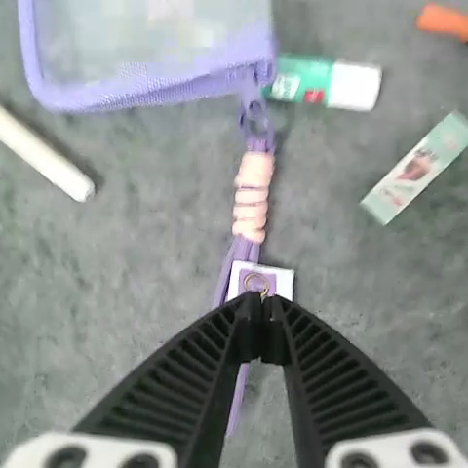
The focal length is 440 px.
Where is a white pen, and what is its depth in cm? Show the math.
Location: (35, 147)
Opposite edges: (21, 157), (38, 135)
Size in the image = sqrt((38 - 21)**2 + (157 - 135)**2) = 28 px
True size ~ 1.4 cm
Depth = focal length * true size / size in the image = 440 * 1.4 / 28 = 22.0 cm
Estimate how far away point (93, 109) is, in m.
0.21
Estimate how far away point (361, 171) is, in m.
0.22
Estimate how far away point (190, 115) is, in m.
0.22
